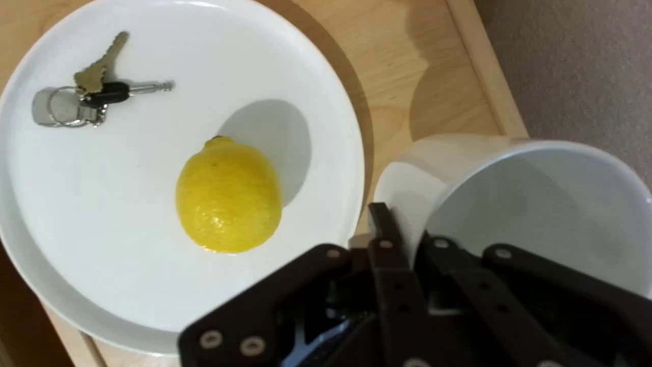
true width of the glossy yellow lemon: 2.6 in
